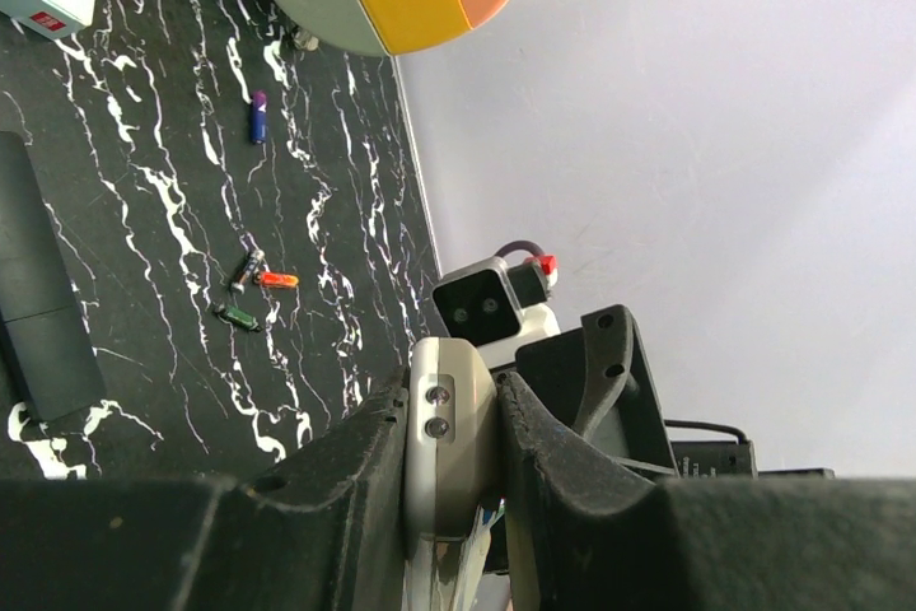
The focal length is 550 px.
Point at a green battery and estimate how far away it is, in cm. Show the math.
Location: (229, 312)
Edge pixels: (216, 307), (262, 328)
Apparent span = √((262 - 216)² + (328 - 307)²) = 51 px
Actual span ≈ 3.9 cm
Distance from the camera = focal length × actual span / apparent span = 550 × 3.9 / 51 = 42.1 cm
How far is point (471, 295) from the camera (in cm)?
29.8
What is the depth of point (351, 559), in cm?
6.4
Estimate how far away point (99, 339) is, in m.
0.33
